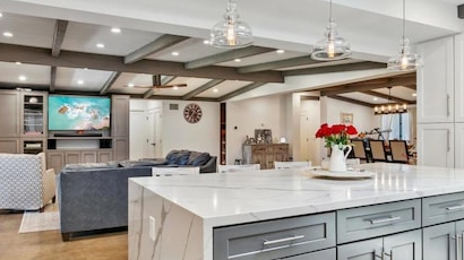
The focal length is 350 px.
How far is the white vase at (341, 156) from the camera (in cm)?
268.8
